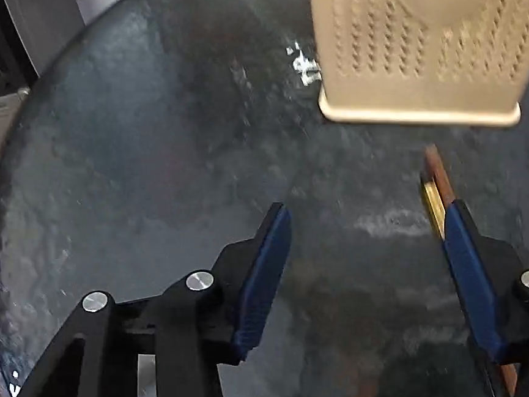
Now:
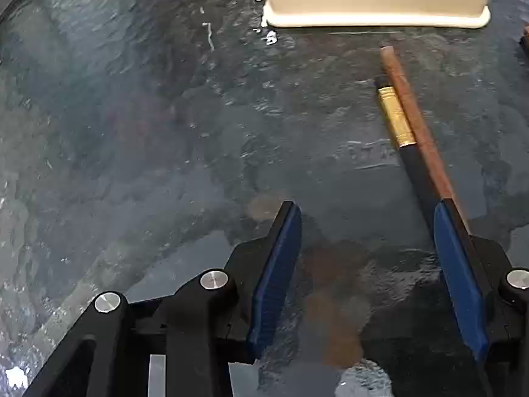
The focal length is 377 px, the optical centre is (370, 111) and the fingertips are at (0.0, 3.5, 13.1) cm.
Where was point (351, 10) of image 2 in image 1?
[400, 110]
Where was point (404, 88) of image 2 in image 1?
[444, 183]
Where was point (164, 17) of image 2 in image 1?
[205, 75]
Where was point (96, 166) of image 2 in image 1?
[137, 207]
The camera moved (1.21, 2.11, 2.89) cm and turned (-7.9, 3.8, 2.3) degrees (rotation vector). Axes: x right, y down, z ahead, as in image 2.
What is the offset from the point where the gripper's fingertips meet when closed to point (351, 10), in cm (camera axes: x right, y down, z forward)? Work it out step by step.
In image 1: (400, 110)
Lens distortion: small
With the camera's turn undone = (400, 110) rotated by (7.9, -3.8, -2.3) degrees = (374, 57)
Parallax in y = 57 - 10 = 47 px
Pixels from centre = 57 - 111 = -54 px
Depth = (focal length * move down - pixels from centre * move ahead) / parallax = (377 * 2.11 - (-54) * 2.89) / 47 = (795.47 - (-156.06)) / 47 = 951.53 / 47 = 20.2 cm
Right of the camera: about -1.0 cm
Down from the camera: about -5.6 cm
Offset = (right, down, depth) - fingertips = (-1.0, -5.6, 20.2) - (0.0, 3.5, 13.1) = (-1.0, -9.1, 7.1) cm
Is that point where the fingertips would close? no
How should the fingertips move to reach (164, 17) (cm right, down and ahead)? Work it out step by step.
In image 1: (205, 75)
Lens distortion: too large to triangulate
Depth: about 21.7 cm
Right of the camera: about -13.6 cm
Down from the camera: about -6.2 cm
Offset = (right, down, depth) - fingertips = (-13.6, -6.2, 21.7) - (0.0, 3.5, 13.1) = (-13.6, -9.7, 8.6) cm
Is that point where the fingertips would close? no
